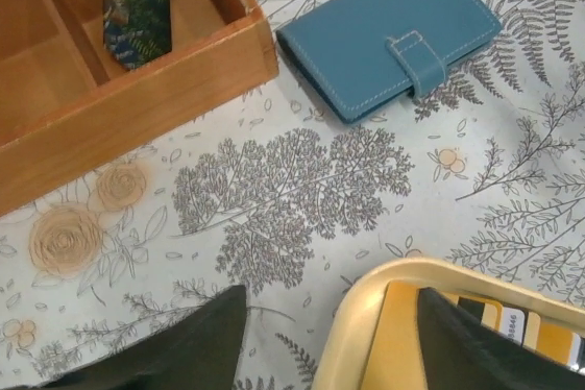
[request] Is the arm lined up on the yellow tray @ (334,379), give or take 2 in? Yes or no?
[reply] no
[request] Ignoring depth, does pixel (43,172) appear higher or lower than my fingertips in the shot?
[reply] higher
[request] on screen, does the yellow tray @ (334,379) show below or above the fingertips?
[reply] below
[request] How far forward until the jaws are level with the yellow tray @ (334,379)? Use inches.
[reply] around 0.2 in
